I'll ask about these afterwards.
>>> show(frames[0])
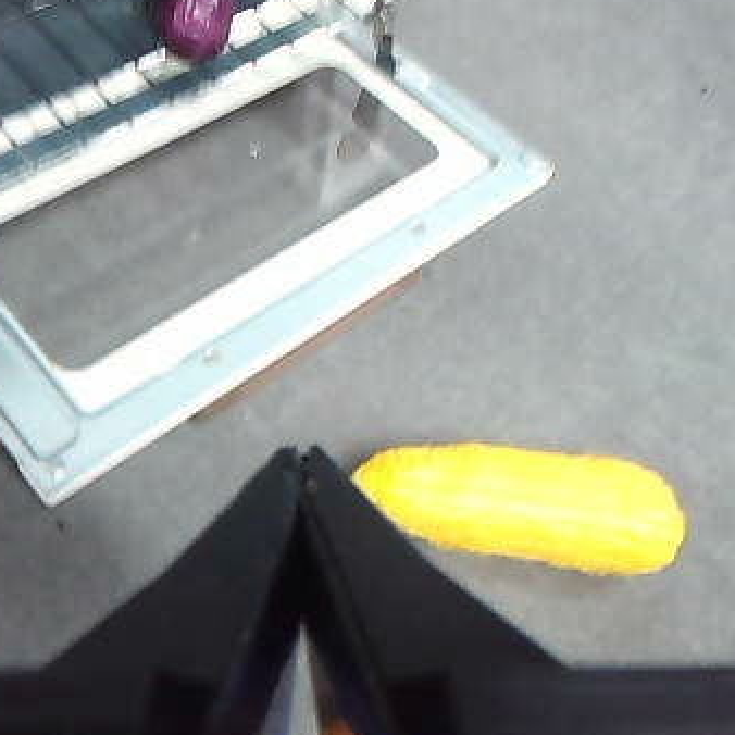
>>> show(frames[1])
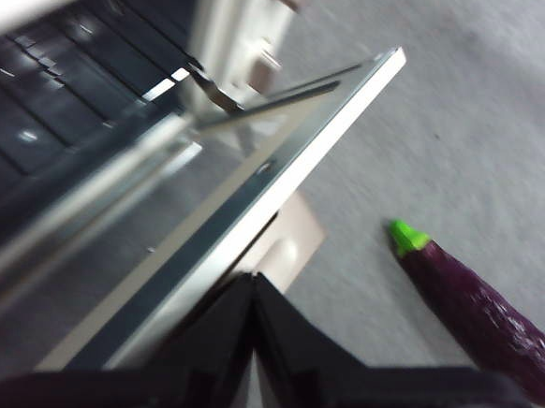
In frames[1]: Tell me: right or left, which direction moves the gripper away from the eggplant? left
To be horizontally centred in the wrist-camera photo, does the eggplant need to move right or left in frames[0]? right
